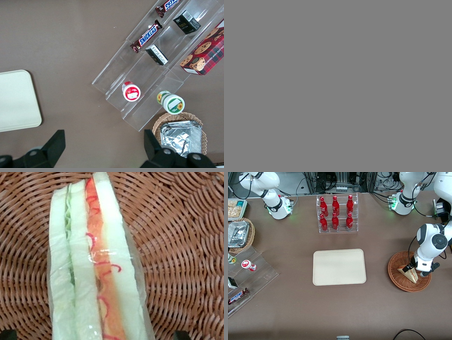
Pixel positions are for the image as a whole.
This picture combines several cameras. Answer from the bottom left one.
Operator: Where does the basket weave @ (203, 219) sit laterally compared with the fingertips? Answer in a sentence.
Robot: The lateral offset of the basket weave @ (203, 219) from the gripper fingertips is 3.4in to the right.
Operator: Tell me whether the sandwich @ (94, 301) is above or below the gripper axis in the wrist view, and how far. Answer in a sentence.
Robot: From the hand camera's perspective, the sandwich @ (94, 301) is offset from the gripper centerline by 1.2in up.
Operator: Up-down offset from the TCP line to the basket weave @ (203, 219), per the wrist camera? Answer in a sentence.
Robot: Looking through the wrist camera, the vertical separation between the gripper's forward line and the basket weave @ (203, 219) is 2.6in up.
Operator: Tell me how far into the scene the basket weave @ (203, 219) sits, measured from the camera. Answer in a sentence.
Robot: From where the picture was taken, the basket weave @ (203, 219) is about 8.7in away.
